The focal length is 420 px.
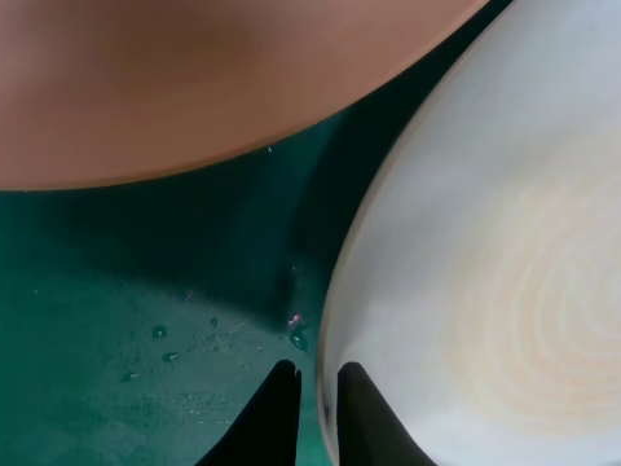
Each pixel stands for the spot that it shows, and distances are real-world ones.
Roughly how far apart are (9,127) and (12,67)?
0.033 ft

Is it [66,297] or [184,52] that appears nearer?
[184,52]

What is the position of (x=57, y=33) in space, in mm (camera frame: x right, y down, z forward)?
(-42, -33, 70)

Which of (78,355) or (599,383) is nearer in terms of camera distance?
(78,355)

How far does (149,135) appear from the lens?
7.1cm

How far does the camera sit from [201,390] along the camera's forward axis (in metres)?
0.110

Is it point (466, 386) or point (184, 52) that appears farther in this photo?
point (466, 386)

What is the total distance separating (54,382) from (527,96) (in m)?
0.128

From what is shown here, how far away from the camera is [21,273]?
0.298ft

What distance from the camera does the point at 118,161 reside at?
0.228 feet

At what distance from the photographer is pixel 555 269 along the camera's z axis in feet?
0.355

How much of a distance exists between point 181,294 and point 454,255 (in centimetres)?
6.6

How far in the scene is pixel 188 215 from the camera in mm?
91

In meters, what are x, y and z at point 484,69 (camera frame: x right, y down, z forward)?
(0.035, -0.033, 0.084)

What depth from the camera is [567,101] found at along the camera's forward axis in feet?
0.294

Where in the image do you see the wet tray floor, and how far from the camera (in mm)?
(96,298), 96 mm

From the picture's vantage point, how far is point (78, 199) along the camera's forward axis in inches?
3.41

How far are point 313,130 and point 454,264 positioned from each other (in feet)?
0.156
